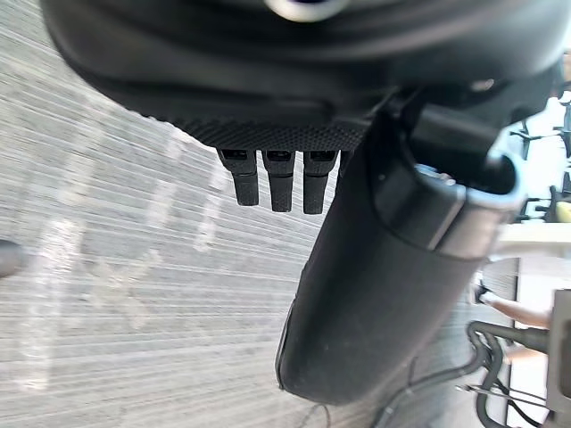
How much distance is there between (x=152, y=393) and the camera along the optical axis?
600 mm

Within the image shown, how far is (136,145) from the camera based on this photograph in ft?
1.850

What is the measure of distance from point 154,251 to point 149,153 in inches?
8.59

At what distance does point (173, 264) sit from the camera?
63.2cm

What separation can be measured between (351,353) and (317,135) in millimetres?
59

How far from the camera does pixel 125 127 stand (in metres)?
0.550

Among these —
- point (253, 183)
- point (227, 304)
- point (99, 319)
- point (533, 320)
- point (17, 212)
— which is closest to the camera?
point (253, 183)

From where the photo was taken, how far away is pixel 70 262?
0.502 meters

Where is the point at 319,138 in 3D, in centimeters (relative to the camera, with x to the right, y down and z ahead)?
(0.6, -2.5, 7.4)

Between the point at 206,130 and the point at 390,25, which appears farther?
the point at 206,130

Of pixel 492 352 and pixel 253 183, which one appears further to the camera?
pixel 492 352

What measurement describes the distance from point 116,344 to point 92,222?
26.0cm

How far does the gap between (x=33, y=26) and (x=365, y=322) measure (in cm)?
71.8

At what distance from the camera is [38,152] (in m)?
0.458

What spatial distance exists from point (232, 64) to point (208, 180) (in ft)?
2.238

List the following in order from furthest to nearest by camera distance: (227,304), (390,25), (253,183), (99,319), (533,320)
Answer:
(533,320)
(227,304)
(99,319)
(253,183)
(390,25)

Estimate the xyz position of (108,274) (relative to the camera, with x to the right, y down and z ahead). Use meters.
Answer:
(-0.391, 0.098, 0.547)

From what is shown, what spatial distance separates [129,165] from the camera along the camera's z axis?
0.558 meters

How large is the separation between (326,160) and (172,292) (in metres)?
0.633

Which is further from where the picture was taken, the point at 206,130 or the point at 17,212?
the point at 17,212

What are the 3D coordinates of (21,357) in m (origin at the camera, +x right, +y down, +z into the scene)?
(-0.490, 0.232, 0.457)

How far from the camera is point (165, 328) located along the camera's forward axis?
2.035ft

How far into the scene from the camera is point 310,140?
0.250 ft
